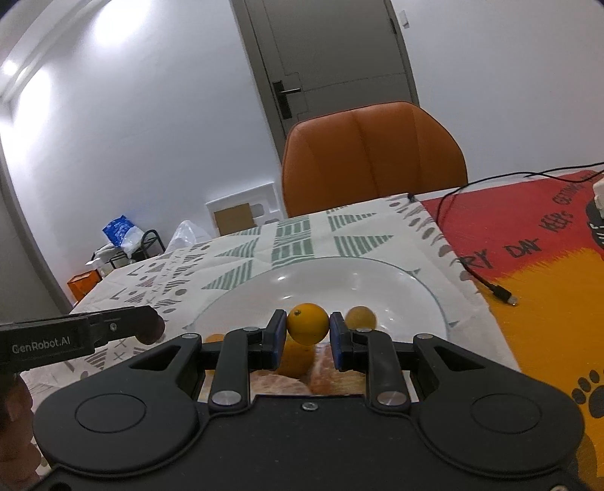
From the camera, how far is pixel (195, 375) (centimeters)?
Roughly 8 centimeters.

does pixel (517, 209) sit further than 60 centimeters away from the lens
No.

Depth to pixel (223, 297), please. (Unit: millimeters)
Roughly 264 millimeters.

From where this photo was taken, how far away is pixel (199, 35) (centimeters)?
Roughly 125 centimeters.

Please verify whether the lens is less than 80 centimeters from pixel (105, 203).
No.

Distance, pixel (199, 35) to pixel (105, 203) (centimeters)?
Roughly 142 centimeters.

